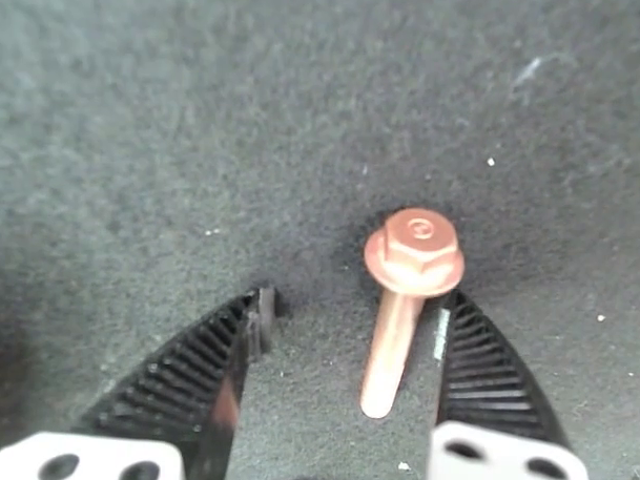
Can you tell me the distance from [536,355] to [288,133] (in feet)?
0.42

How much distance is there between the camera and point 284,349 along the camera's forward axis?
15.5 centimetres

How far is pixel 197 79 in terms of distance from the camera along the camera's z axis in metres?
0.09

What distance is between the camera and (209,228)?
11.9 centimetres

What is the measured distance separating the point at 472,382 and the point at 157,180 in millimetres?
81

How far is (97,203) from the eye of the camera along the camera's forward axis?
0.11 meters

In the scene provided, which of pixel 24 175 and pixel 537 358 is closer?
pixel 24 175

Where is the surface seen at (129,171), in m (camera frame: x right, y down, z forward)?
(-0.042, -0.015, 0.105)

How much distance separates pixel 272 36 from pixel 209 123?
0.074 ft

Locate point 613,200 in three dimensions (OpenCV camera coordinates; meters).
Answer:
(0.078, -0.011, 0.130)

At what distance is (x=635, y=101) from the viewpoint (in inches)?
4.35

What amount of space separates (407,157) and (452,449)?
0.06 meters

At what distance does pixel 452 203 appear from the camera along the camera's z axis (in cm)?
12.3

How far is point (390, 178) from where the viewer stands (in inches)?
4.55

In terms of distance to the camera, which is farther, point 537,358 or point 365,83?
point 537,358

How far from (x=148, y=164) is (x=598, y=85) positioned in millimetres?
101

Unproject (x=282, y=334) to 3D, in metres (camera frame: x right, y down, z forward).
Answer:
(-0.012, 0.029, 0.149)

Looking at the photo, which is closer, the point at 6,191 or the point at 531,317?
the point at 6,191

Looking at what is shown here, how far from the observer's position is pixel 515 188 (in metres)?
0.12

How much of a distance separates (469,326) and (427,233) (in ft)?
0.08

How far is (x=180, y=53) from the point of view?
91 mm
